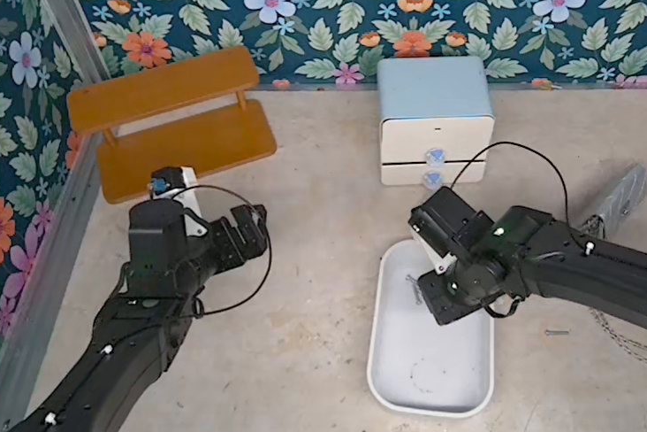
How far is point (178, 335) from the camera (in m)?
0.66
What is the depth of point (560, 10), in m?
1.14
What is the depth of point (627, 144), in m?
1.15
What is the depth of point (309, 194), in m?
1.08
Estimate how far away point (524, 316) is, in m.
0.93
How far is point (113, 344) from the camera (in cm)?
57.9
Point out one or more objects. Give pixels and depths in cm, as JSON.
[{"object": "orange wooden shelf", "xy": [242, 133], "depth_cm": 116.1}]
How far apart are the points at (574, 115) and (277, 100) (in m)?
0.56
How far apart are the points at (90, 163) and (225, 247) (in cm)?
48.5
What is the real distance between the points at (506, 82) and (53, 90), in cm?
81.9
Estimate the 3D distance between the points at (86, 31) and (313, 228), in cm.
55.3
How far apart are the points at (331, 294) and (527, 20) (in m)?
0.59
